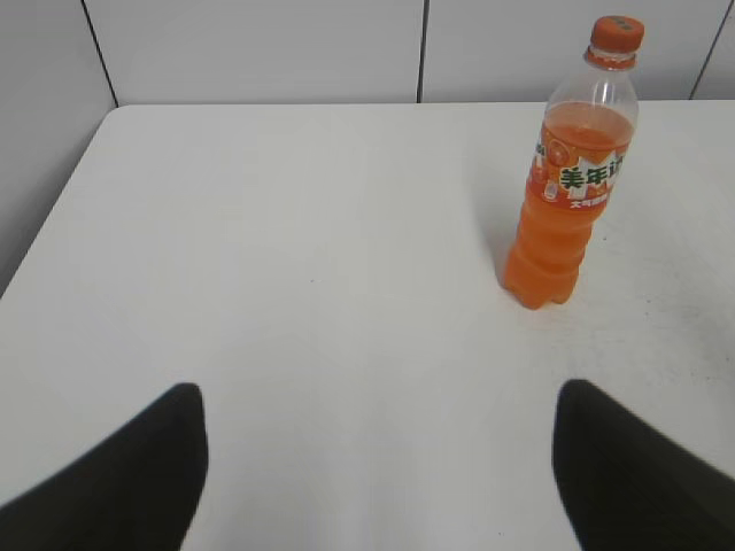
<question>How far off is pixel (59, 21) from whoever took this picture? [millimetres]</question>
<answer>Approx. 628 mm</answer>
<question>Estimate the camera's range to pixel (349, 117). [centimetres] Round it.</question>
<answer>Approx. 73 cm</answer>
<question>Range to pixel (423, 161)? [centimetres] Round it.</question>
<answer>Approx. 65 cm</answer>
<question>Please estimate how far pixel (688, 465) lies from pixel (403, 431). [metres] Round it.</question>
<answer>Approx. 0.34 m</answer>
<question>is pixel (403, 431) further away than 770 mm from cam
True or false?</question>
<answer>False</answer>
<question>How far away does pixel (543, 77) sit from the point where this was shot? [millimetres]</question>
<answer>Approx. 750 mm</answer>
